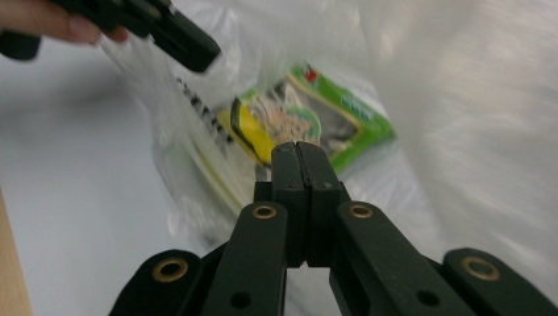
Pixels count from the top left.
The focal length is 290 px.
viewer distance to the green packet at pixel column 348, row 119: 233 mm
the surface at column 83, row 232 depth (from camera): 212 mm
the surface at column 105, row 32 distance from lens: 162 mm
distance camera to the surface at column 120, row 240: 206 mm
the surface at column 246, row 42 distance from viewpoint: 306 mm
depth of the surface at column 369, row 211: 73 mm
the surface at column 82, row 140 depth: 258 mm
